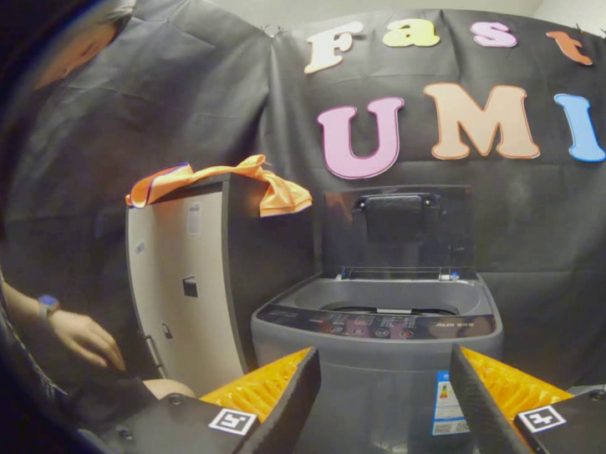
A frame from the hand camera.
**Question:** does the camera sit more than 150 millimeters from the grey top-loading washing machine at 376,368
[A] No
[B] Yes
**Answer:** B

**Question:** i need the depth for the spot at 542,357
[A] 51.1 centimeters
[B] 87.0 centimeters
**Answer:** A

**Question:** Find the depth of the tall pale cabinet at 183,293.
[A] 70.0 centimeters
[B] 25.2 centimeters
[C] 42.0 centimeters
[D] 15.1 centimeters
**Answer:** C

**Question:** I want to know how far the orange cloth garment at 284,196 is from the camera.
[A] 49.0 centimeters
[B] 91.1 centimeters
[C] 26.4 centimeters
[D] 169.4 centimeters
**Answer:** A

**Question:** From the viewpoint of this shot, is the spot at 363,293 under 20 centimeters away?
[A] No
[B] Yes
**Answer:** A

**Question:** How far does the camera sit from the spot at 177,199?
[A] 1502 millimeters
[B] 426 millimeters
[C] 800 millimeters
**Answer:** B

